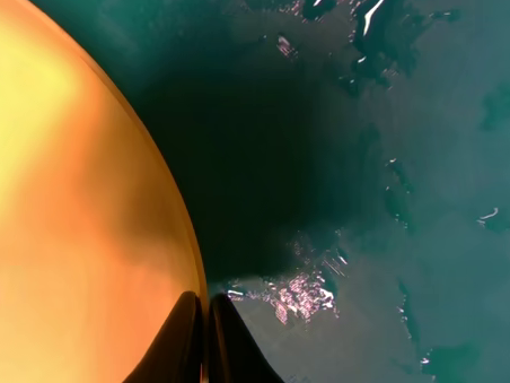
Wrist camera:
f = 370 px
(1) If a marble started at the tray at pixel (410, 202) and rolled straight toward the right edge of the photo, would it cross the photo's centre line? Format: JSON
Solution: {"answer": "no"}
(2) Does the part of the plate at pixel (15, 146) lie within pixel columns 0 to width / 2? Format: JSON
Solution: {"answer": "yes"}
